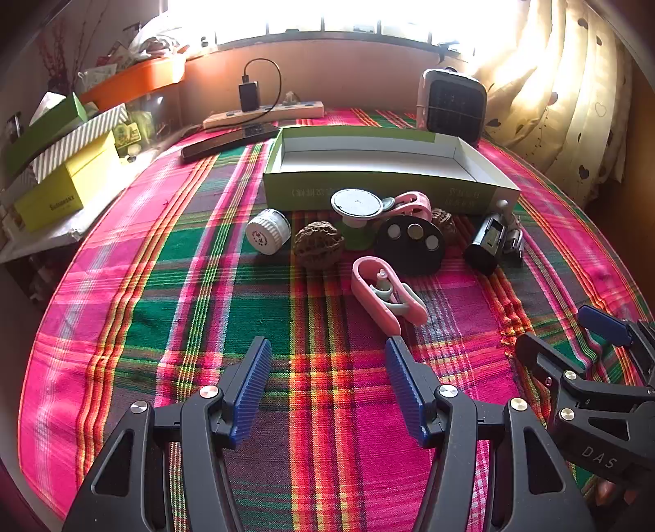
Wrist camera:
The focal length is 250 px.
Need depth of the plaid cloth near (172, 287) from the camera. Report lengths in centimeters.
Roughly 15.3 centimeters.
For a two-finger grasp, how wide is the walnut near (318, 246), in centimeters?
Roughly 3.0 centimeters.
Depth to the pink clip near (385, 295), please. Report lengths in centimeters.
Roughly 13.2 centimeters.
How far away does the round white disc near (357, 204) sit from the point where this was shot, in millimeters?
Roughly 157 millimeters.
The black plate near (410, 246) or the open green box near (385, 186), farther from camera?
The open green box.
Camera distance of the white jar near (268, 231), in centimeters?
Roughly 15.4 centimeters.
